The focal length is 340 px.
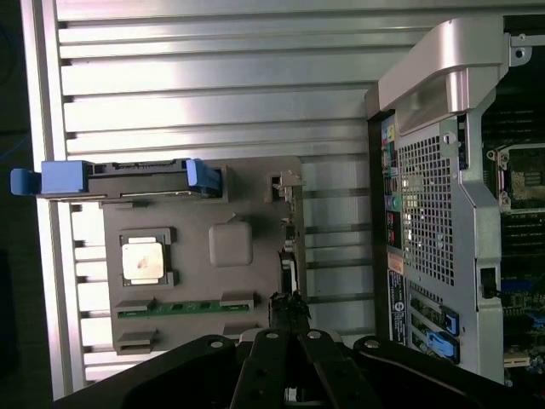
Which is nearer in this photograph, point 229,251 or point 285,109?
point 229,251

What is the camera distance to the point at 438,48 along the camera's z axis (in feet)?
0.71

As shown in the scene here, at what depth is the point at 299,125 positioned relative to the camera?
37.5 cm

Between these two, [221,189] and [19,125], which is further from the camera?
[19,125]

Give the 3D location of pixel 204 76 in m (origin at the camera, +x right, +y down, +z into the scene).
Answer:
(-0.074, -0.146, 0.369)

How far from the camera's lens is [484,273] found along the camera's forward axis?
8.39 inches

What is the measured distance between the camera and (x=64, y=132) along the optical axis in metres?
0.37

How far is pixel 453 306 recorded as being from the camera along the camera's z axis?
0.24 metres

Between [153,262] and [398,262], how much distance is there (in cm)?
25.2

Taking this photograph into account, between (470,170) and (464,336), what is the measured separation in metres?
0.11

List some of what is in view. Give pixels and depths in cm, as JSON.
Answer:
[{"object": "gpu", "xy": [289, 255], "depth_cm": 30.7}]

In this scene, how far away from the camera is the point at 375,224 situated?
0.36 meters

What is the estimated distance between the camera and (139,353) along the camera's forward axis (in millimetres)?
347

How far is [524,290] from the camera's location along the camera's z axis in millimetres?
367

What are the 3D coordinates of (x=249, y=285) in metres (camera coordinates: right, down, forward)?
(-0.025, 0.086, 0.372)

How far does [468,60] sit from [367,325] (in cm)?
28.8

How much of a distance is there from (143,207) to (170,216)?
0.102ft

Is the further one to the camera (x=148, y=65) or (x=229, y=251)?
(x=148, y=65)
